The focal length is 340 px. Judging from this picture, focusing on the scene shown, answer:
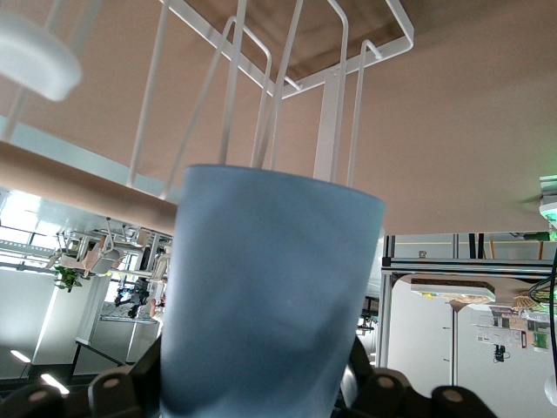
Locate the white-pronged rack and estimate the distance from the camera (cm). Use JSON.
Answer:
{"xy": [331, 113], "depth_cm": 26.3}

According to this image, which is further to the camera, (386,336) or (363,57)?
(386,336)

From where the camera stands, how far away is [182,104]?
0.37 metres

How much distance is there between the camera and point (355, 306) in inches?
4.39

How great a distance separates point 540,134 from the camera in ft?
1.08

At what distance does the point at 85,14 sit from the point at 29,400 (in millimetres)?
277

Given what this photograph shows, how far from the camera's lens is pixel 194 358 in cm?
10.2

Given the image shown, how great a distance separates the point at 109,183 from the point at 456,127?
13.07 inches

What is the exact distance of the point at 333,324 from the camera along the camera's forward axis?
105 millimetres

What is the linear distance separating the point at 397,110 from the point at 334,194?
267 millimetres

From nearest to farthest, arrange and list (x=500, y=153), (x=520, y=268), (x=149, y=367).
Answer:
(x=149, y=367) → (x=500, y=153) → (x=520, y=268)

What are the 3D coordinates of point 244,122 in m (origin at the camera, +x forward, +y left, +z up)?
(0.381, 0.042, 0.102)

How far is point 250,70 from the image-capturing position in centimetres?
29.2

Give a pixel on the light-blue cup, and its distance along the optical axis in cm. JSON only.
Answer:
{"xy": [265, 305], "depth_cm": 9.7}

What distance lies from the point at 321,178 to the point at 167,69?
0.18 metres

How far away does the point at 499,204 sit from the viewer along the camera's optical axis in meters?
0.52

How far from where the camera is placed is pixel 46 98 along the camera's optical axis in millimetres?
395

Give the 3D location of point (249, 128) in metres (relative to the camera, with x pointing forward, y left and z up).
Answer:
(0.392, 0.037, 0.098)

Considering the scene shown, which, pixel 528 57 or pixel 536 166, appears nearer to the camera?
pixel 528 57
